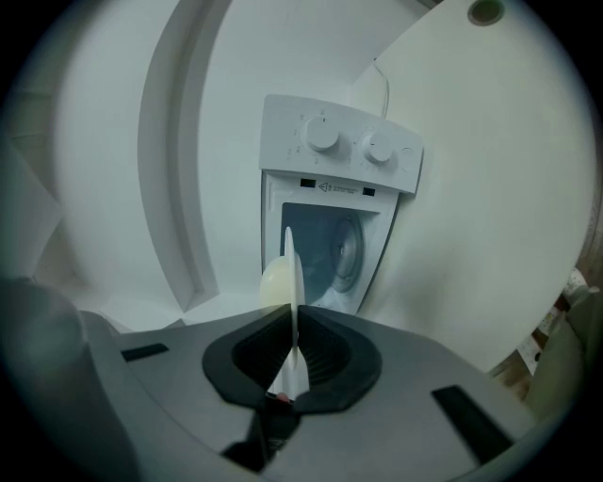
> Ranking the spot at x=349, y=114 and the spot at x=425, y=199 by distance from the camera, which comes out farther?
the spot at x=425, y=199
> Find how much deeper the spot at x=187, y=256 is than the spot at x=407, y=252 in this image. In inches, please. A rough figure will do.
approximately 15 in
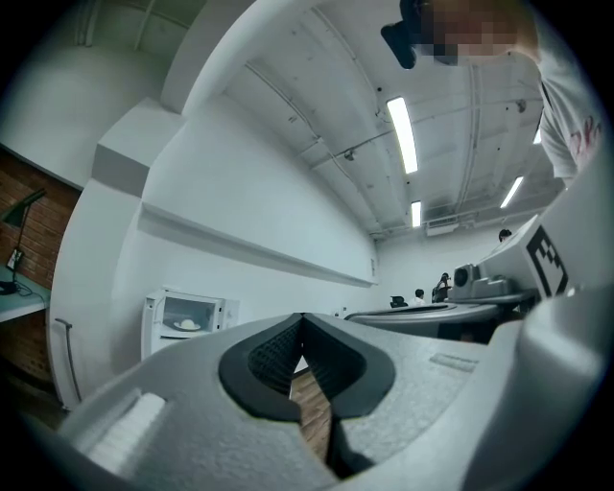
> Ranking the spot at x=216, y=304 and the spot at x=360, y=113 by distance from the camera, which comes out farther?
the spot at x=360, y=113
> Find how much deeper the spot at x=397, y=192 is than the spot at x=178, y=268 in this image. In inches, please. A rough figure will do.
approximately 82 in
